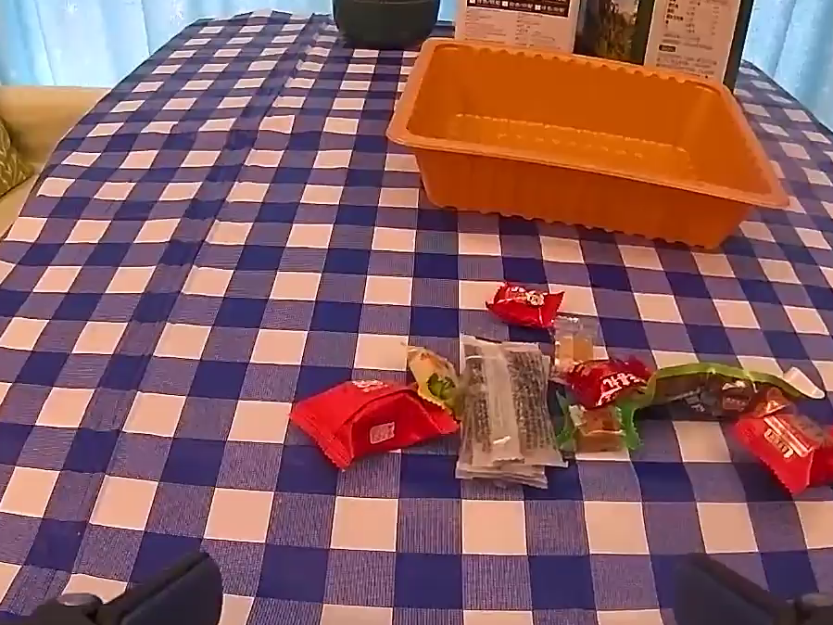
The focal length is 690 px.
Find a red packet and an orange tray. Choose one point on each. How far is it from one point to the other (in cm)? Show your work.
Red packet: pixel (351, 420), depth ≈ 31.0 cm
Orange tray: pixel (547, 135), depth ≈ 57.9 cm
Difference across the image ≈ 27.2 cm
Depth difference = 57.9 - 31.0 = 26.9 cm
Total distance = √(difference across the image² + depth difference²) = √(27.2² + 26.9²) = 38.3 cm
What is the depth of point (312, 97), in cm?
61.4
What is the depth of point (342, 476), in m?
0.32
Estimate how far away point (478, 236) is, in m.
0.46
